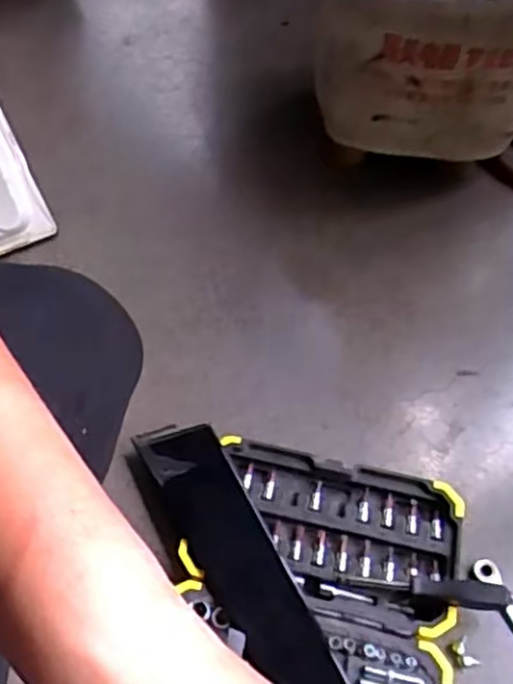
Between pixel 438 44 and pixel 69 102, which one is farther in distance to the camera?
pixel 69 102

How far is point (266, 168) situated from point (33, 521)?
3.024 ft

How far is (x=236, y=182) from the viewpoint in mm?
1045

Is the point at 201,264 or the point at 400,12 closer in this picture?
the point at 400,12

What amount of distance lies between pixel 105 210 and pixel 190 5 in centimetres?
45.2

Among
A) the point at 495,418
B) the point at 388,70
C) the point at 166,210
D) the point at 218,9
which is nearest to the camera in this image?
the point at 495,418

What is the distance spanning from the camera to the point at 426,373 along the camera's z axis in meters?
0.848

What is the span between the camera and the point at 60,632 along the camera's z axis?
0.165 meters

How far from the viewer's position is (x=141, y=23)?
1278 millimetres

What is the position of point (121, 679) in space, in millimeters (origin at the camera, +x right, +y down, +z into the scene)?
(-32, 81, 163)

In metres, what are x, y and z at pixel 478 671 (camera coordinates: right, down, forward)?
(0.199, 0.297, 0.643)

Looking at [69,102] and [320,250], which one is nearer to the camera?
[320,250]

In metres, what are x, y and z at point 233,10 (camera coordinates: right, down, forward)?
(-0.041, -0.539, 1.218)

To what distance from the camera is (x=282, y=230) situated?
0.975 meters

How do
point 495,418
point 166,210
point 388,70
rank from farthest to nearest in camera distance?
point 166,210 > point 388,70 > point 495,418

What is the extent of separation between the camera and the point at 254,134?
108.5 cm

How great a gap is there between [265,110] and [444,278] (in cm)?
38.8

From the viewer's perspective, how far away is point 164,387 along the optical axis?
0.832 meters

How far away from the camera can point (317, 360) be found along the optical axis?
2.825 feet

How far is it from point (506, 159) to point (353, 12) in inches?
11.55

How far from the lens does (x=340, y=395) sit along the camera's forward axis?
832 mm

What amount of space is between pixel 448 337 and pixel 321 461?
25.0cm

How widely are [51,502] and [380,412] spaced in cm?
66.4
